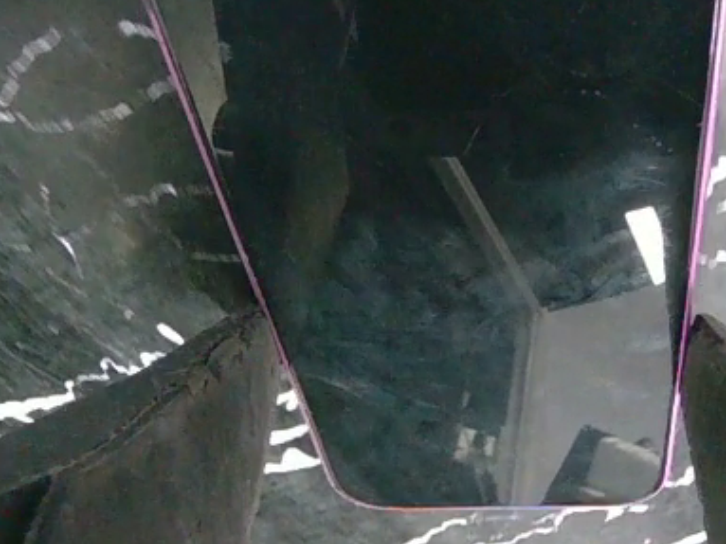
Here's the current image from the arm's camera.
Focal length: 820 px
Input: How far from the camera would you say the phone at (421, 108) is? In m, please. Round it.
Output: 0.11 m.
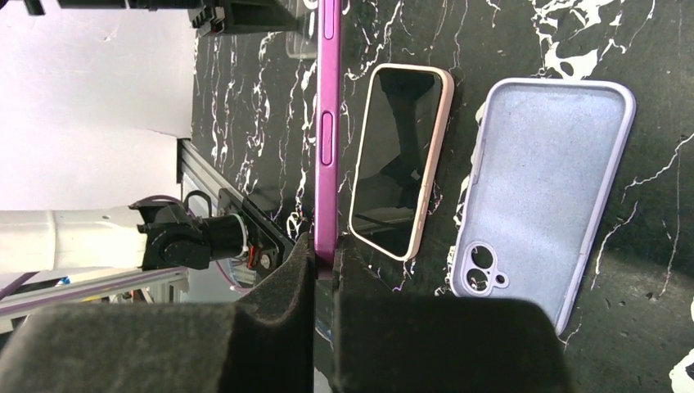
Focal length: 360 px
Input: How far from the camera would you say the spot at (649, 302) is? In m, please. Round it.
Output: 0.18 m.
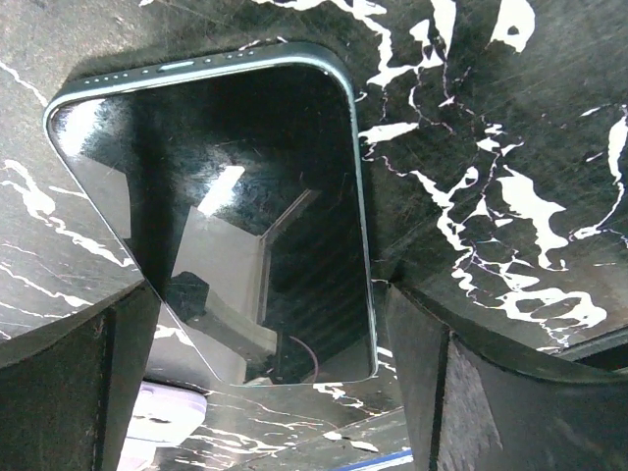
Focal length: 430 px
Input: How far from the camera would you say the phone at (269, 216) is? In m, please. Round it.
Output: 0.11 m.
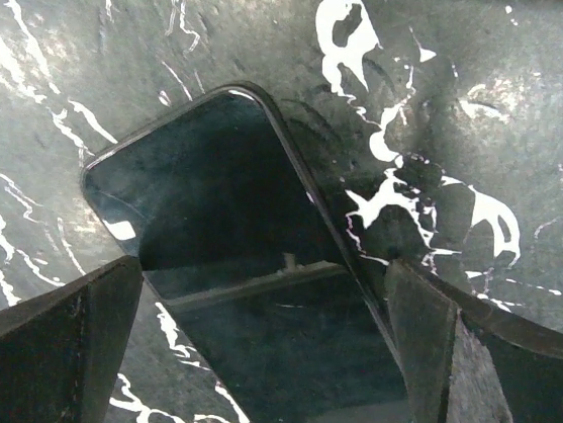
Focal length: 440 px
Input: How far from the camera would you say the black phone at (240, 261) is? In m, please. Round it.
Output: 0.15 m.
